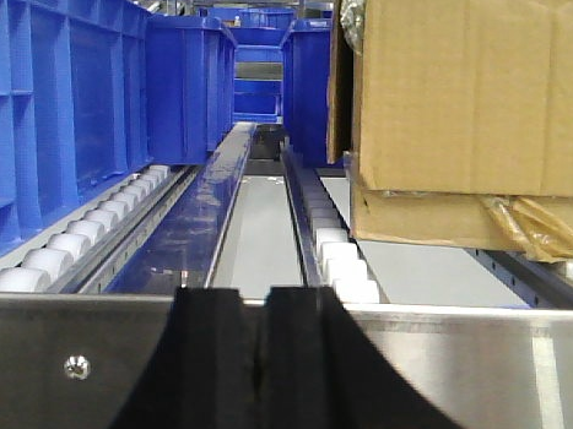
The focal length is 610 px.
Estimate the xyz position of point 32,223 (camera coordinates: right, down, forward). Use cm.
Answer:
(-14.3, 0.5, 33.8)

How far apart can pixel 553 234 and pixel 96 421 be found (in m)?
0.288

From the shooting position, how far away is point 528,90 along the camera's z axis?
36.6cm

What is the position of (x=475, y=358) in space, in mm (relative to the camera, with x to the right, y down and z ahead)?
(71, 54, 240)

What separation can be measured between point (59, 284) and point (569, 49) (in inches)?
12.39

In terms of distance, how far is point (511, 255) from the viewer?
0.425 m

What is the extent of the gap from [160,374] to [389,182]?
305mm

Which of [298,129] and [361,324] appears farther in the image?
[298,129]

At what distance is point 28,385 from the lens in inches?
9.05

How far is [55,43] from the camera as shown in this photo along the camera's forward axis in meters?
0.369

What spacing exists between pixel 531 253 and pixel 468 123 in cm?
9.2

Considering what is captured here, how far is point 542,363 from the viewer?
241mm

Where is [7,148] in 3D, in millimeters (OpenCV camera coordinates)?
(-144, -34, 307)

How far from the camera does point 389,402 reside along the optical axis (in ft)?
0.264

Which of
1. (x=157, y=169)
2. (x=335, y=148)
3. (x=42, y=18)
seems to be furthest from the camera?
(x=157, y=169)

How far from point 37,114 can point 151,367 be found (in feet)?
0.972

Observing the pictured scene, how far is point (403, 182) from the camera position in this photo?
0.380m

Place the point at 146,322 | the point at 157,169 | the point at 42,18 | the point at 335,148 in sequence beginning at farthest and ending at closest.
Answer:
the point at 157,169, the point at 335,148, the point at 42,18, the point at 146,322

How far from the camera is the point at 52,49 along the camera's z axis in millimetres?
363

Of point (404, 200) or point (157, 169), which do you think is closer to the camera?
point (404, 200)

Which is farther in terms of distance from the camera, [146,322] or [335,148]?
[335,148]

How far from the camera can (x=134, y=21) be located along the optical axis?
0.566 metres

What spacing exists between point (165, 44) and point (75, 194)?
1.082 feet
